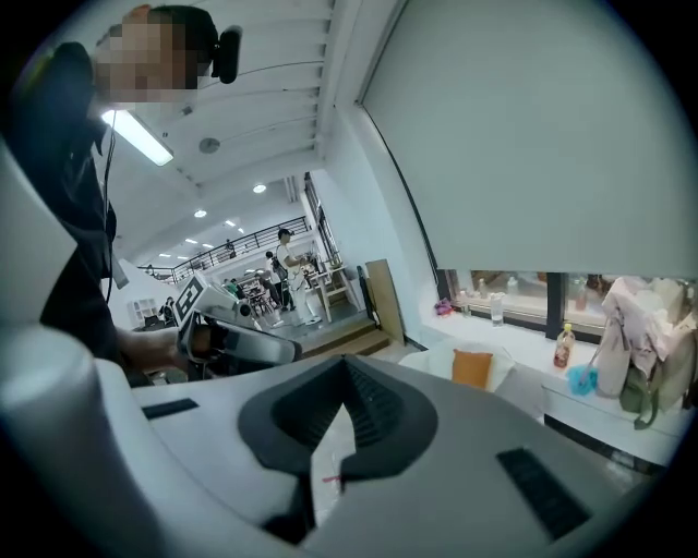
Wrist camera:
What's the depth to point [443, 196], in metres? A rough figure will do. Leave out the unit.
1.0

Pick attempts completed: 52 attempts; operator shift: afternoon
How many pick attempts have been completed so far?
52 attempts

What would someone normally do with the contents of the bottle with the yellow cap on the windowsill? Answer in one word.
Drink

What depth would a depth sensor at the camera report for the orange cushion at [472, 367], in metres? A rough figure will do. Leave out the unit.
0.6

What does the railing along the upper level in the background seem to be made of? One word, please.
Metal

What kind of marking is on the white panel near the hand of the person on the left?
A black-and-white square marker

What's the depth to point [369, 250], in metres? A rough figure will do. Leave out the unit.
2.0

